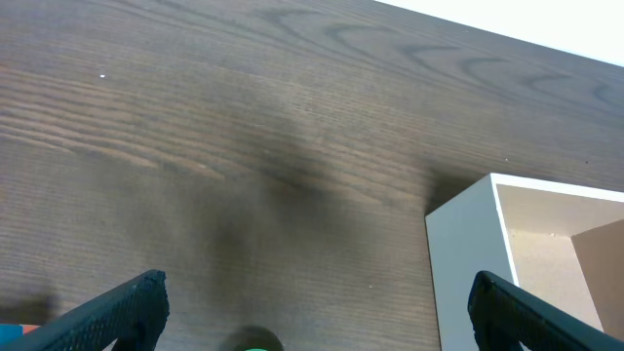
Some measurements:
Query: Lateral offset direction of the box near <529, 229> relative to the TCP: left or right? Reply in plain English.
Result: The lateral correction needed for the box near <529, 229> is to the right.
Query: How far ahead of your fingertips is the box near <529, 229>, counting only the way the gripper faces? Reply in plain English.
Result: The forward offset of the box near <529, 229> from the gripper's fingertips along the tool axis is 21.4 cm.
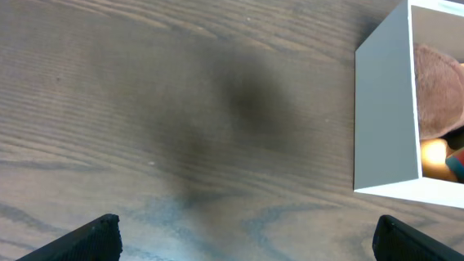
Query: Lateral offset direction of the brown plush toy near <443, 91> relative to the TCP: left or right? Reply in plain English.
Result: The lateral correction needed for the brown plush toy near <443, 91> is to the right.
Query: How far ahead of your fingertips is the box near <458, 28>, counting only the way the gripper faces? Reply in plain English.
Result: The forward offset of the box near <458, 28> from the gripper's fingertips along the tool axis is 23.7 cm.
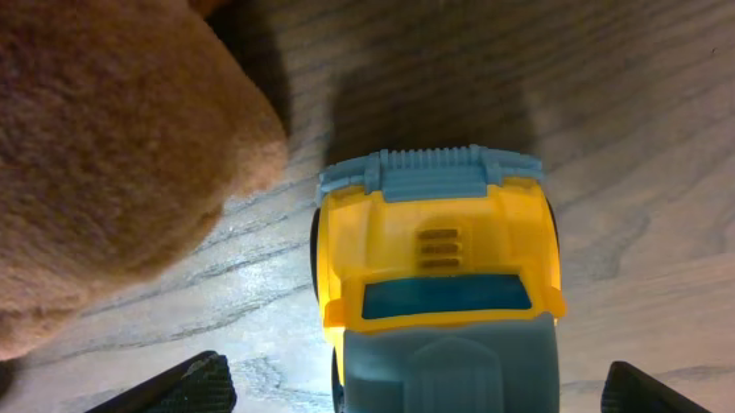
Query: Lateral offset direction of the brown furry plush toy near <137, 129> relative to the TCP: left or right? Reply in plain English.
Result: The lateral correction needed for the brown furry plush toy near <137, 129> is to the left.
